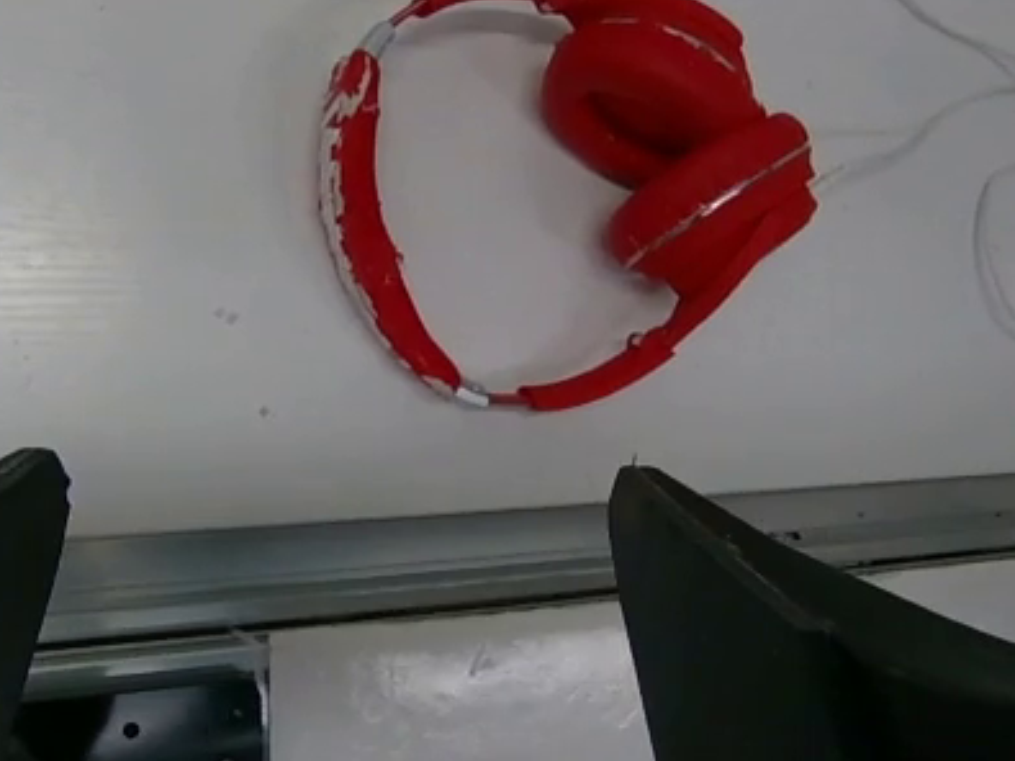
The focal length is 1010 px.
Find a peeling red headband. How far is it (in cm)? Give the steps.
Position in the image: (648, 96)
Endpoints: (358, 303), (741, 44)
Size in the image = √((741 - 358)² + (303 - 44)²) = 462 px
True size ≈ 17.8 cm
Distance = focal length · true size / size in the image = 1010 · 17.8 / 462 = 38.9 cm
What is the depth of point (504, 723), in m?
0.43
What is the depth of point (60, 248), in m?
0.38
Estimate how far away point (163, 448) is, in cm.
38.9
